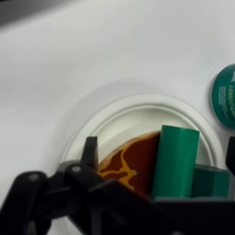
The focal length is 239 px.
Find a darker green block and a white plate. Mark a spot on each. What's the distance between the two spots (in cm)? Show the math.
Darker green block: at (211, 182), depth ≈ 18.6 cm
White plate: at (148, 100), depth ≈ 19.9 cm
Difference across the image ≈ 8.1 cm
Depth difference = 19.9 - 18.6 = 1.3 cm
Distance = √(difference across the image² + depth difference²) = √(8.1² + 1.3²) = 8.2 cm
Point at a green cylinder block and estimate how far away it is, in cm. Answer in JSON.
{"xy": [177, 160], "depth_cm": 18.0}
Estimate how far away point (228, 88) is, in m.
0.21
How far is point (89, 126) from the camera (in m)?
0.18
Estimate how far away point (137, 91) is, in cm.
21.0
